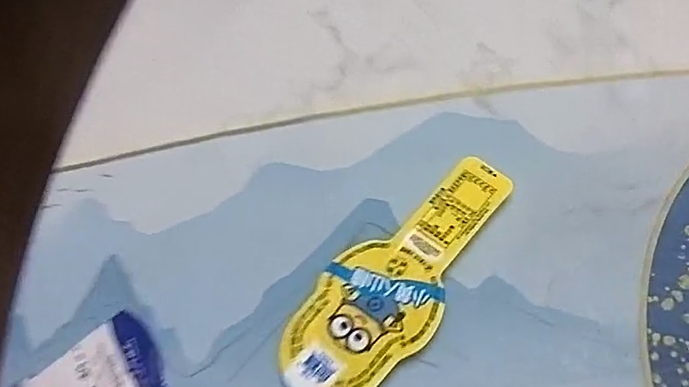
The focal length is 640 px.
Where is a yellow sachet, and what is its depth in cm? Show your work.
Location: (376, 304)
Endpoints: (285, 383), (511, 188)
Size in the image = sqrt((511 - 285)**2 + (383 - 188)**2) = 298 px
Real size ~ 12.0 cm
Depth = focal length * real size / size in the image = 640 * 12.0 / 298 = 25.8 cm
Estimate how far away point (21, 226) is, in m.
1.271
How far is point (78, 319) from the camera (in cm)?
28.0
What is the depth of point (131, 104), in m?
0.337
